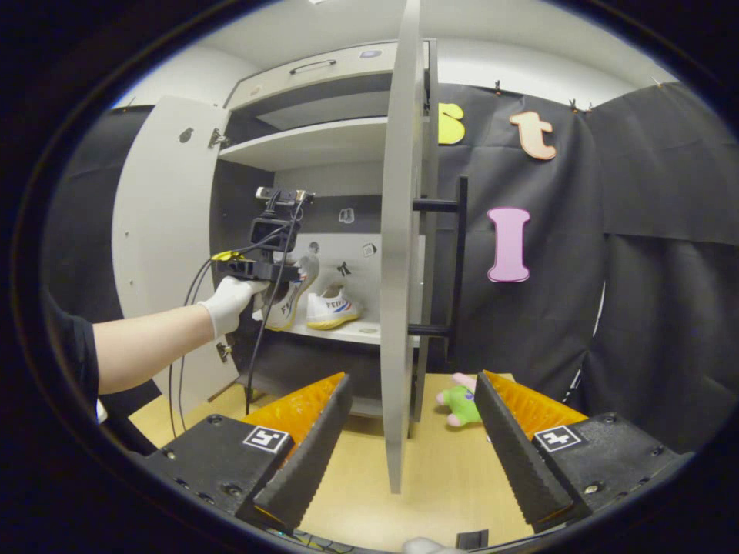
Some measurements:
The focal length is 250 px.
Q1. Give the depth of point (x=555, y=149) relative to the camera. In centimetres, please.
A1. 64.5 cm

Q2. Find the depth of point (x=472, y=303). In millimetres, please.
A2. 854 mm

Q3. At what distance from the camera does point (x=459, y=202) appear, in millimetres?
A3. 152 mm

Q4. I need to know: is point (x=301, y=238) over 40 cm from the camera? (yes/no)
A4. Yes

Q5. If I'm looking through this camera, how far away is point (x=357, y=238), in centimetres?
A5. 70.9 cm

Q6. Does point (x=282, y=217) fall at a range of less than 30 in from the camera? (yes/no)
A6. Yes

